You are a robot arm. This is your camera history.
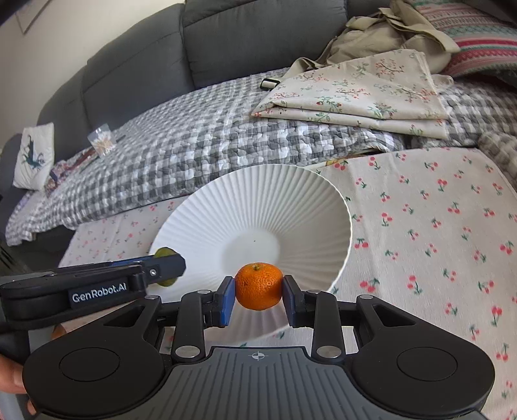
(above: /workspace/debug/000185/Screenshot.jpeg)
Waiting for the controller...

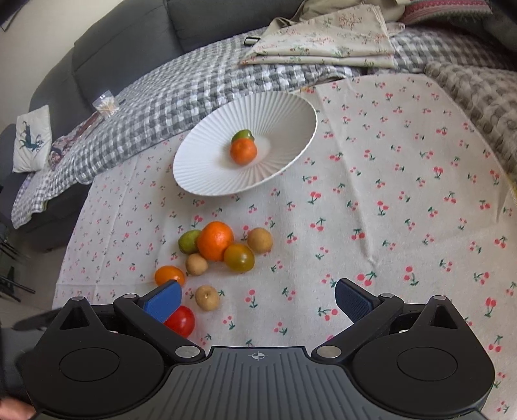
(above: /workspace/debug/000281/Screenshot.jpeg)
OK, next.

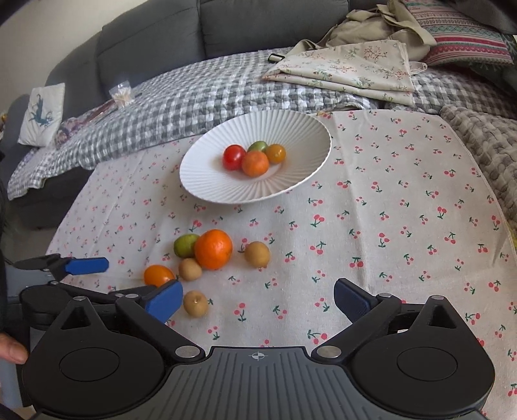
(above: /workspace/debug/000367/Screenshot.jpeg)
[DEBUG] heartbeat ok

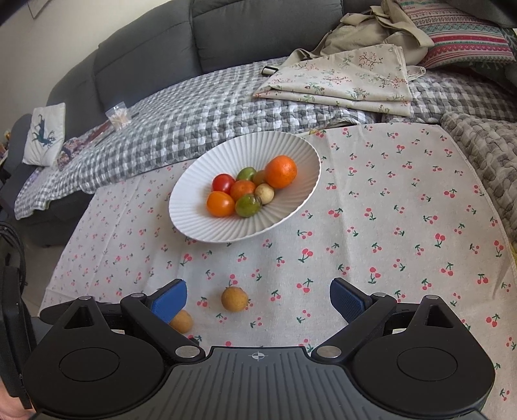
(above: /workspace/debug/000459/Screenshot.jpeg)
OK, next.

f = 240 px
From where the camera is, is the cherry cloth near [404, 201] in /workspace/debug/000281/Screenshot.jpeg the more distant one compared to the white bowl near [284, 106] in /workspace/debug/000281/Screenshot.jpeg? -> No.
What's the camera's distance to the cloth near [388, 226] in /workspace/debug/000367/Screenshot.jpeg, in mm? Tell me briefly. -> About 240 millimetres from the camera.
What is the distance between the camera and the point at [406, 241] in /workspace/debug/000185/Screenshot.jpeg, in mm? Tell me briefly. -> Approximately 206 millimetres.
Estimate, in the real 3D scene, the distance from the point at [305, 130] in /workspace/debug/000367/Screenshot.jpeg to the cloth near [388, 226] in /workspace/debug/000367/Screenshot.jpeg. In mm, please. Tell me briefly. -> About 188 millimetres, straight-line.
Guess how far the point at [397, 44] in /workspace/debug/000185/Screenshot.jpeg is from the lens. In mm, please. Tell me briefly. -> I'd say 346 millimetres.
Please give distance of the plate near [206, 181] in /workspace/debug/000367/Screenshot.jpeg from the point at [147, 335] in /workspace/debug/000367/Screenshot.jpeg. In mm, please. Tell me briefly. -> Estimated: 277 millimetres.
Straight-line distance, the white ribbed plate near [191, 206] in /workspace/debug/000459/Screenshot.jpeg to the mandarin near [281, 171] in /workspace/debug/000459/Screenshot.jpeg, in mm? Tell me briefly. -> I'd say 138 millimetres.
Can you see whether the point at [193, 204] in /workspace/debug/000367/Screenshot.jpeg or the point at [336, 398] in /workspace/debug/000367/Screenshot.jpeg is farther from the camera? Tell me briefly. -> That would be the point at [193, 204] in /workspace/debug/000367/Screenshot.jpeg.
